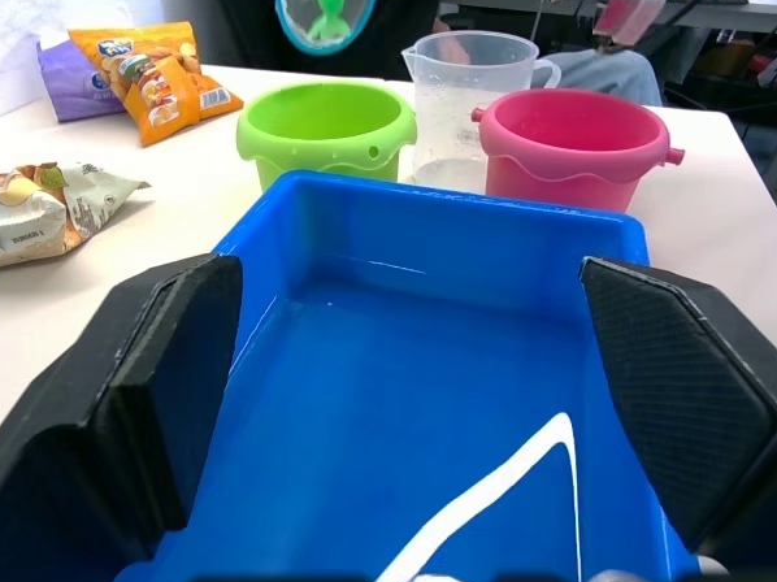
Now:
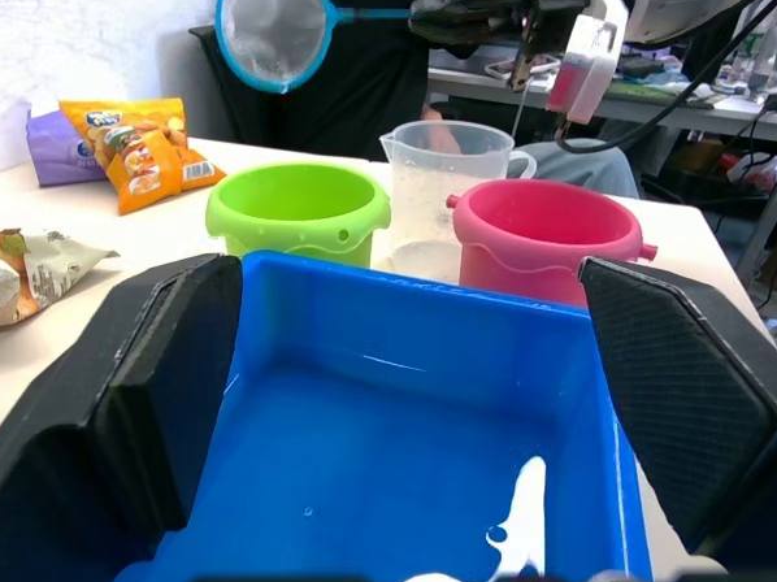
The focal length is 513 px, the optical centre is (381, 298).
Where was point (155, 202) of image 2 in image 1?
[175, 132]
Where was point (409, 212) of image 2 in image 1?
[433, 128]
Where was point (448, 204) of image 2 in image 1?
[474, 118]
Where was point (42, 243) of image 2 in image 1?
[78, 176]
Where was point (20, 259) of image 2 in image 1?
[60, 192]
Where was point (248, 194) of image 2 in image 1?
[278, 115]
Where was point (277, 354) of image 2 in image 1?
[315, 270]
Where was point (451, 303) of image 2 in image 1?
[480, 213]
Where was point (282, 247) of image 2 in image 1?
[316, 166]
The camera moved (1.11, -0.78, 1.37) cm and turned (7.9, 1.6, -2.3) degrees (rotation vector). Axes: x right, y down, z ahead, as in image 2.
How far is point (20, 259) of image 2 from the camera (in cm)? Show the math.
Same point in image 1: (60, 192)
Lens distortion: small
Corrected for the turn = (60, 192) rotated by (-7.9, -1.6, 2.3) degrees = (50, 250)
Parallax in x = 50 − 20 = 30 px
Pixels from centre = 50 − 381 = -331 px
Depth = (focal length × move right − pixels from centre × move ahead) ÷ parallax = (513 × 1.11 − (-331) × 1.37) ÷ 30 = (569.43 − (-453.47)) ÷ 30 = 1022.9 ÷ 30 = 34.1 cm
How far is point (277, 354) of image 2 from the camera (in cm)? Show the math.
Same point in image 1: (315, 270)
Lens distortion: small
Corrected for the turn = (315, 270) rotated by (-7.9, -1.6, 2.3) degrees = (300, 338)
Parallax in x = 300 − 277 = 23 px
Pixels from centre = 300 − 381 = -81 px
Depth = (focal length × move right − pixels from centre × move ahead) ÷ parallax = (513 × 1.11 − (-81) × 1.37) ÷ 23 = (569.43 − (-110.97)) ÷ 23 = 680.4 ÷ 23 = 29.6 cm
